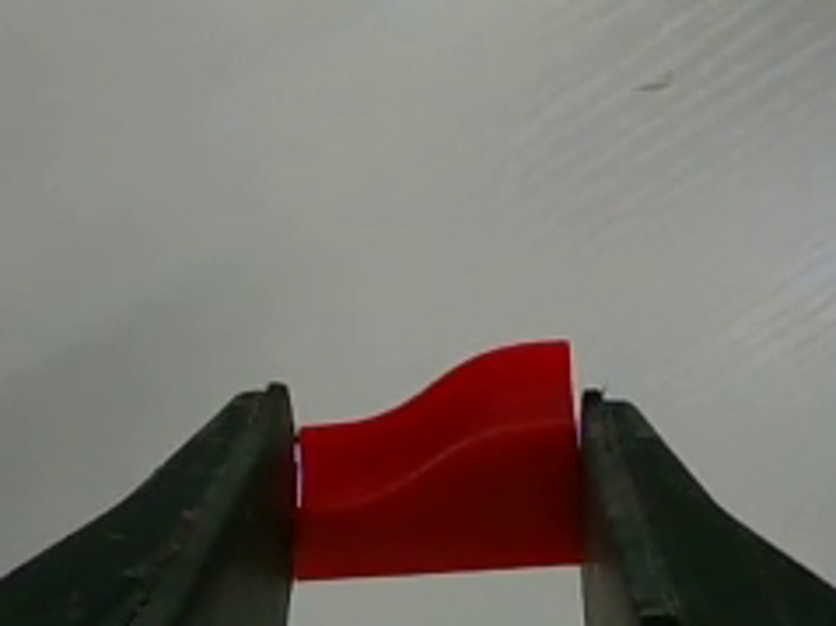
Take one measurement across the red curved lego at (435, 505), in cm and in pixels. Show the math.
Actual size ≈ 2.0 cm
Endpoints: (428, 389), (440, 570)
Size in pixels = sqrt((440 - 428)^2 + (570 - 389)^2) = 181 px
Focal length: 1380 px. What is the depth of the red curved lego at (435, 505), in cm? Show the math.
Distance = focal length * actual size / size in pixels = 1380 * 2.0 / 181 = 15.2 cm
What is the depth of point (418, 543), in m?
0.147
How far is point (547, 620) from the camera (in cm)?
34.7
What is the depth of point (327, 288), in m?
0.319
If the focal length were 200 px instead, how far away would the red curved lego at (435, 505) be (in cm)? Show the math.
Distance = focal length * actual size / size in pixels = 200 * 2.0 / 181 = 2.2 cm
